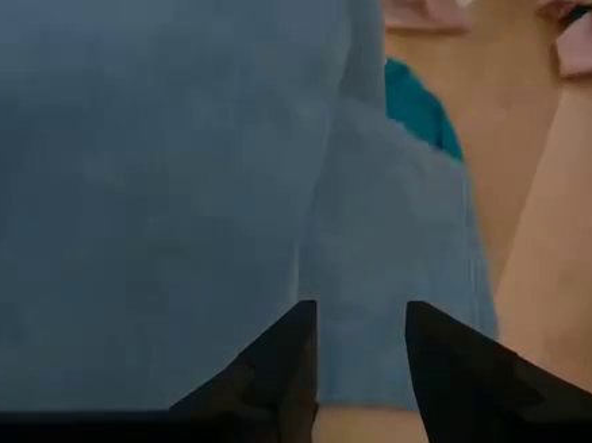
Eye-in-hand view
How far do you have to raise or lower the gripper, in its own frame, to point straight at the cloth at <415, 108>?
Up by 37 mm
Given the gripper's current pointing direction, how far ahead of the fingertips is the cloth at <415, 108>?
359 mm
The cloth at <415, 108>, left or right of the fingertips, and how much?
Right by 80 mm
